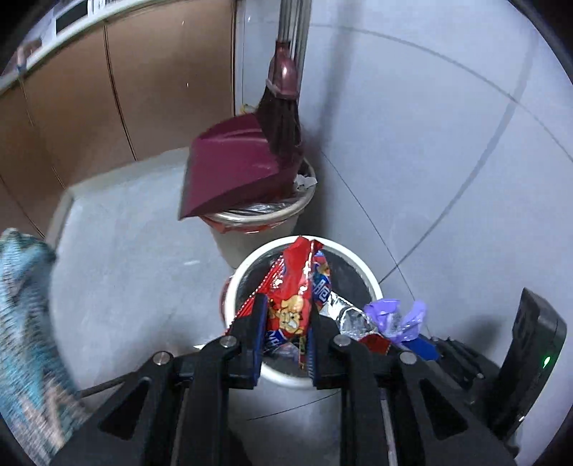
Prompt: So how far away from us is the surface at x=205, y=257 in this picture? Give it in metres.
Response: 0.633 metres.

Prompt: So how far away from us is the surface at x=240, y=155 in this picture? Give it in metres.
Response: 0.447 metres.

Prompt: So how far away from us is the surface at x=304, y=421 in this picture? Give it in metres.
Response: 0.402 metres.

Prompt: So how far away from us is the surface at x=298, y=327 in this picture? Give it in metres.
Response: 0.099 metres.

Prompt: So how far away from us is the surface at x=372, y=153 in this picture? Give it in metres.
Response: 0.322 metres.

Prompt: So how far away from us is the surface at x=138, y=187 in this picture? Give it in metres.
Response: 0.768 metres.

